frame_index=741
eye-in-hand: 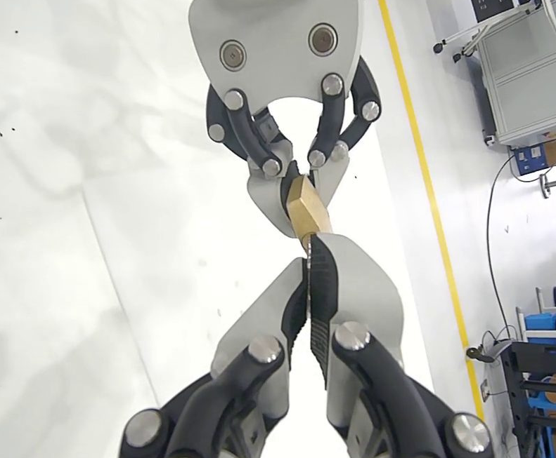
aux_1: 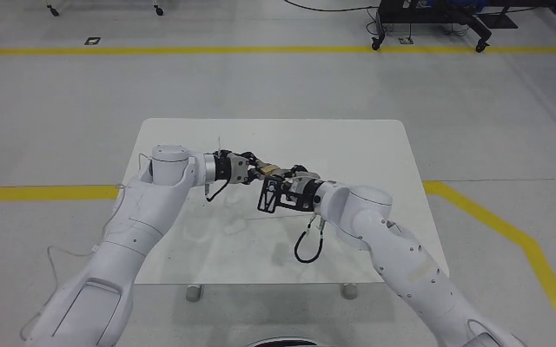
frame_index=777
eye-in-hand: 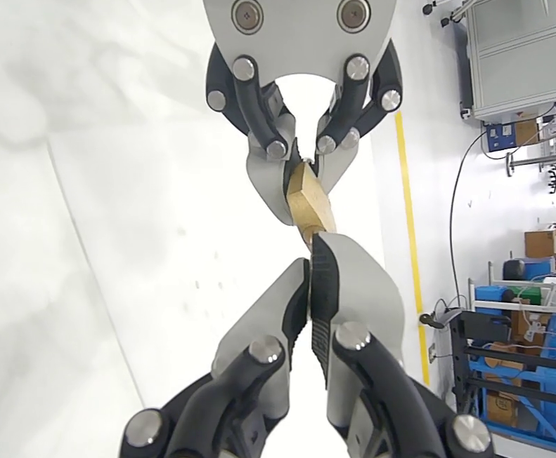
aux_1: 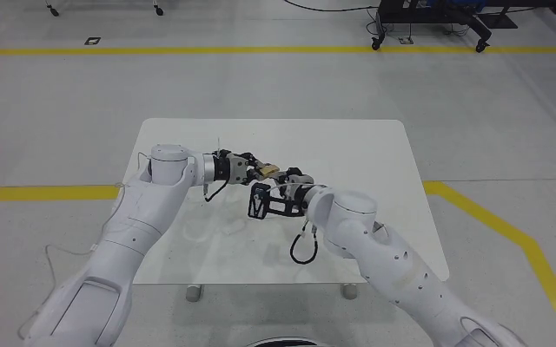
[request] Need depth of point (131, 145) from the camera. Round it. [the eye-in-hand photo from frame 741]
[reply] 31 centimeters, roughly.
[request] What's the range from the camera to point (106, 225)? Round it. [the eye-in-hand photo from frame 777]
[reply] Roughly 26 centimeters from the viewpoint.
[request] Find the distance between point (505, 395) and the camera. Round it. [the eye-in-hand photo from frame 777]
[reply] Estimated at 244 centimeters.
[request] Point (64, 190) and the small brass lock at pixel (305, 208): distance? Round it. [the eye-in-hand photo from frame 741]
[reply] Looks like 21 centimeters.
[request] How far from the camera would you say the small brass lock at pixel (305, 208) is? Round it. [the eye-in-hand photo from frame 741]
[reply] Somewhere near 17 centimeters.
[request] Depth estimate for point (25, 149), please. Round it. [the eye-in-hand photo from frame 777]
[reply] Its depth is about 23 centimeters.
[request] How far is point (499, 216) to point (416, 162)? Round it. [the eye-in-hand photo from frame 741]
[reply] Close to 123 centimeters.
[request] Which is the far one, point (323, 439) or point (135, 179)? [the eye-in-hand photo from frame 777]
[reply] Point (323, 439) is the more distant one.
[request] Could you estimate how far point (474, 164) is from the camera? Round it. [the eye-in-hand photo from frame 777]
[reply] Depth: 293 centimeters.
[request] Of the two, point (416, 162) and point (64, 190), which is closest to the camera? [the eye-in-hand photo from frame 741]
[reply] Pretty sure it's point (64, 190).
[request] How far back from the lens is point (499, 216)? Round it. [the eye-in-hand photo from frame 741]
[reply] 266 centimeters, roughly.
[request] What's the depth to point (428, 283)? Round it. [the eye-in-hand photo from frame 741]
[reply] It's about 186 centimeters away.
